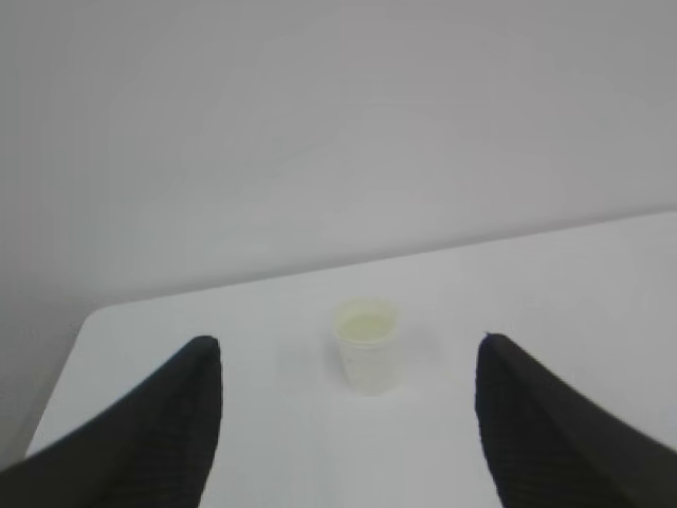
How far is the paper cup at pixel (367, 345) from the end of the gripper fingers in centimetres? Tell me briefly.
Around 35.6 centimeters to the paper cup at pixel (367, 345).
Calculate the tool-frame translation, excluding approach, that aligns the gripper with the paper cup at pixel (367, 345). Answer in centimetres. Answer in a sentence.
To center the paper cup at pixel (367, 345) on the tool axis, the gripper moves 2.2 centimeters right and 18.7 centimeters down.
